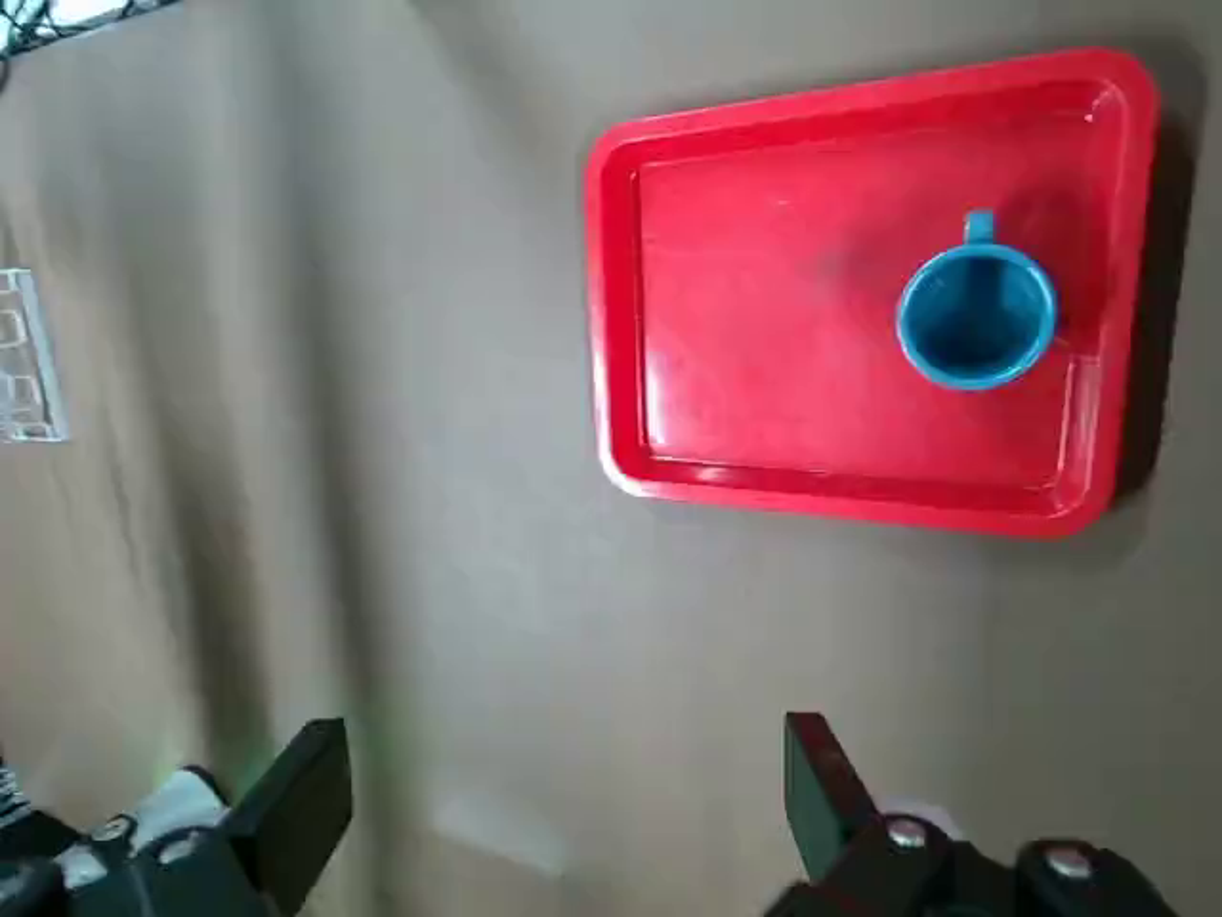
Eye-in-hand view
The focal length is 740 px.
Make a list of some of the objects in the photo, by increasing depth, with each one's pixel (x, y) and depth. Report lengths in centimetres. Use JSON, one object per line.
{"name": "blue mug", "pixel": [978, 314], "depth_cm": 44.3}
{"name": "red plastic tray", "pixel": [751, 262], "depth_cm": 50.8}

